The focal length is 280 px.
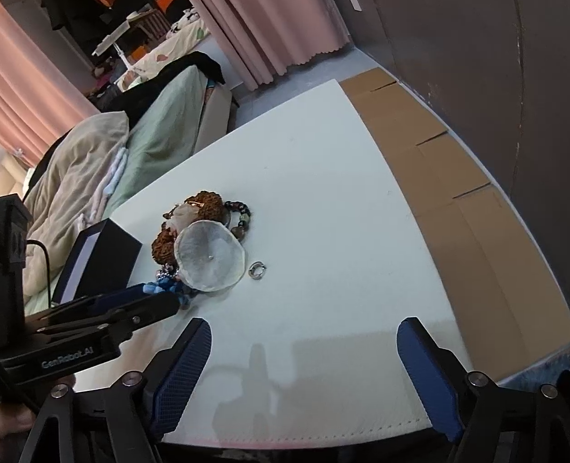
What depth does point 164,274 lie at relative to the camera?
231 mm

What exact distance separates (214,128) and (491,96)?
1.026 metres

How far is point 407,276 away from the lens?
14.1 cm

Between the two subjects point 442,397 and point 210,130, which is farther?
point 210,130

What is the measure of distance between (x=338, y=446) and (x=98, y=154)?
0.853 meters

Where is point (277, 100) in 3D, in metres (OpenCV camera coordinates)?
(-0.048, -0.726, 1.433)

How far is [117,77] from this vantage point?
1.768 metres

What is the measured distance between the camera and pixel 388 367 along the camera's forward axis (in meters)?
0.119

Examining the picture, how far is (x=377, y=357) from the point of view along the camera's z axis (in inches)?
4.92

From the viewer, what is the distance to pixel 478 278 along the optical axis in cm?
49.3

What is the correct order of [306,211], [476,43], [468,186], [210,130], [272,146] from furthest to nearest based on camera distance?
[210,130]
[468,186]
[476,43]
[272,146]
[306,211]

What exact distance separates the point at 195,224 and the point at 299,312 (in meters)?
0.111

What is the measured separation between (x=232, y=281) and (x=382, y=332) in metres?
0.119

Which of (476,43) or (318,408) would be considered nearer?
(318,408)

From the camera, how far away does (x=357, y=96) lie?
1.105m

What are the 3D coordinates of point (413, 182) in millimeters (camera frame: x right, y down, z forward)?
(359, -142, 719)

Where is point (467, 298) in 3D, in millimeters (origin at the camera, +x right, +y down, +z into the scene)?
(382, 138, 487)

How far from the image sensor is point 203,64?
3.931 feet

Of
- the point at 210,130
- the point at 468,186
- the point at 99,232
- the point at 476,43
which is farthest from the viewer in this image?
the point at 210,130

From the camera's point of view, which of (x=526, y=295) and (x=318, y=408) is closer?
(x=318, y=408)

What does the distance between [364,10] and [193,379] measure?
1380mm

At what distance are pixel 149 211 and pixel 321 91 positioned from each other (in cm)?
28.2

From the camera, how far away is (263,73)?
1.488 metres
